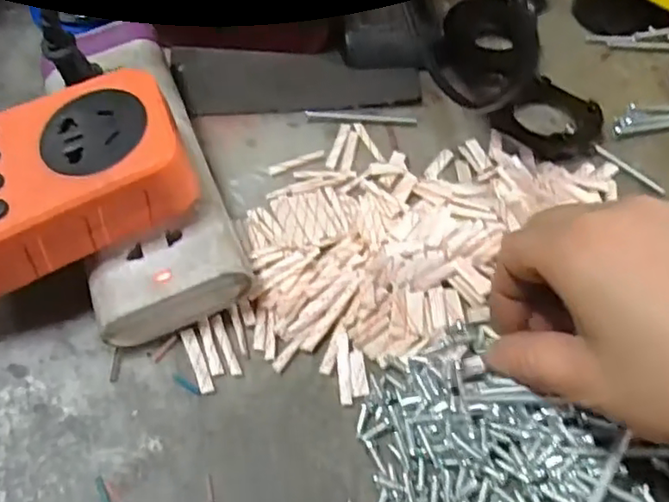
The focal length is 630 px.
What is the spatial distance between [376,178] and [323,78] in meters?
0.082

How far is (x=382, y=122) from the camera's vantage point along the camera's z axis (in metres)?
0.348

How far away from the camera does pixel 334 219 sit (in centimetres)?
30.2

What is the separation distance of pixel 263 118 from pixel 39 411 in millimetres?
185

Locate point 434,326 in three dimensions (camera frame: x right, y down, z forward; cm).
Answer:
(4.3, 3.2, 27.0)

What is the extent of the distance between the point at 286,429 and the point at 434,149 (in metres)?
0.171

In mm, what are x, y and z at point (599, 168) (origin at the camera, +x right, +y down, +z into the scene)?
(142, -44, 339)

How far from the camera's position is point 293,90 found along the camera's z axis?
0.360 m

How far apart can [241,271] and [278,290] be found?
0.095 feet

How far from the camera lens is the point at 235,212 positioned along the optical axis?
0.993 feet

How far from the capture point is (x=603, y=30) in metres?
0.405

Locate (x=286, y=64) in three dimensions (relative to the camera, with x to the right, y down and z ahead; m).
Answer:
(-0.028, -0.111, 0.374)

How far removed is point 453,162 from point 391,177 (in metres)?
0.037

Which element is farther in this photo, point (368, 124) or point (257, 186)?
point (368, 124)

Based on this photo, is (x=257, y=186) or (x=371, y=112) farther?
(x=371, y=112)

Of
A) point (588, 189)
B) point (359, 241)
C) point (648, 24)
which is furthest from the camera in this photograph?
point (648, 24)

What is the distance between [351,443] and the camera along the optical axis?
0.806ft

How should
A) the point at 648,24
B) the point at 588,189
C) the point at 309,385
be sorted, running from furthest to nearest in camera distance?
the point at 648,24
the point at 588,189
the point at 309,385

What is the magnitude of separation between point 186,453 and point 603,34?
1.161 feet

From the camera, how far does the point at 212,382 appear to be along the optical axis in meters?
0.254

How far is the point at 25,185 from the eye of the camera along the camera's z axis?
232 mm

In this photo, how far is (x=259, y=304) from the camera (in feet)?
0.898

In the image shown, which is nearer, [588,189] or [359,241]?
[359,241]
